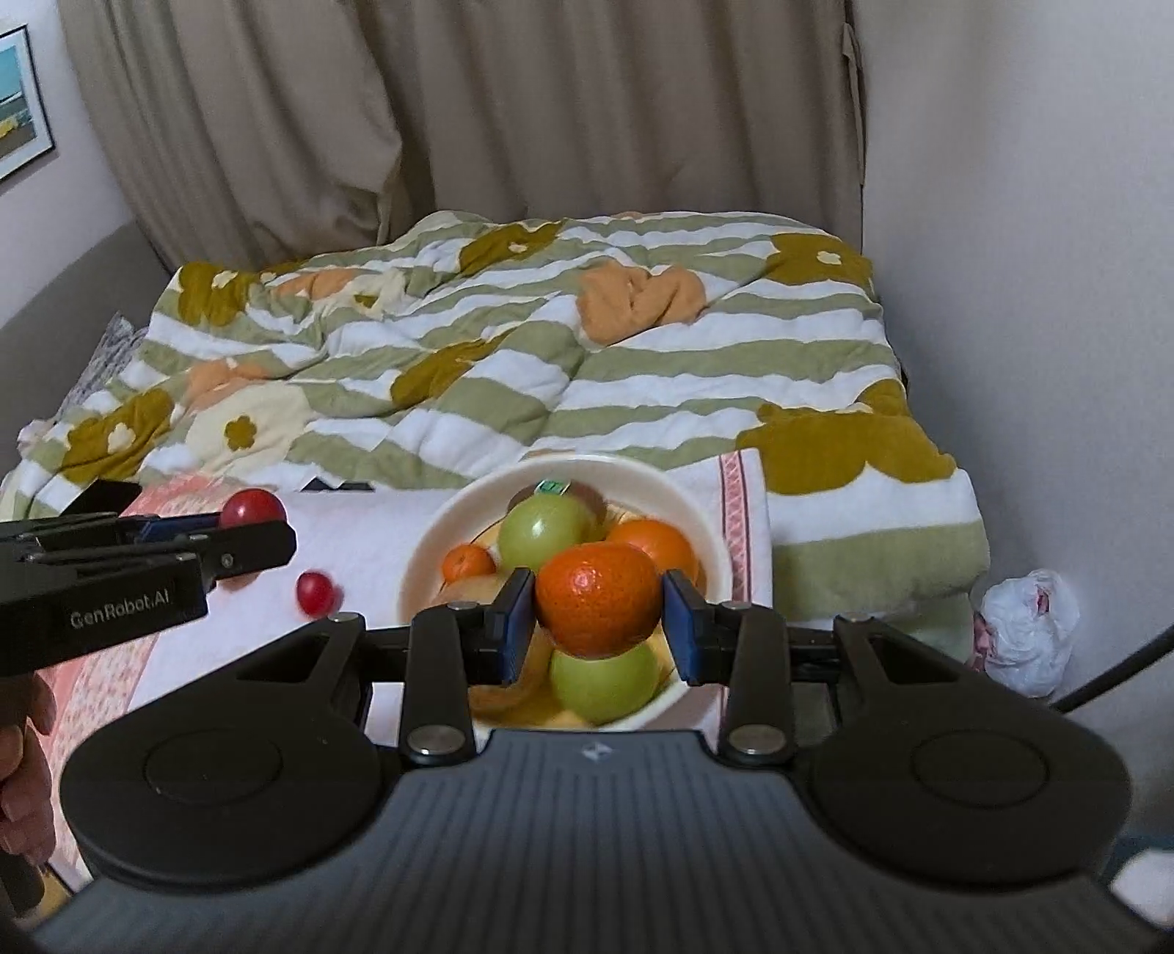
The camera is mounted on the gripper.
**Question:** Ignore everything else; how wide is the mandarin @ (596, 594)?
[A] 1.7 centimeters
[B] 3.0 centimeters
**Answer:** B

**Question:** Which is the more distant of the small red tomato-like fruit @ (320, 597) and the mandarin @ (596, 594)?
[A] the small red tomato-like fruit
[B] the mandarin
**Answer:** A

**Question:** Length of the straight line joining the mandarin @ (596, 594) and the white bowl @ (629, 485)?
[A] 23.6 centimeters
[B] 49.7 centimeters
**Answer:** A

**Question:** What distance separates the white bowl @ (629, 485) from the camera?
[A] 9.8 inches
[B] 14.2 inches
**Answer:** B

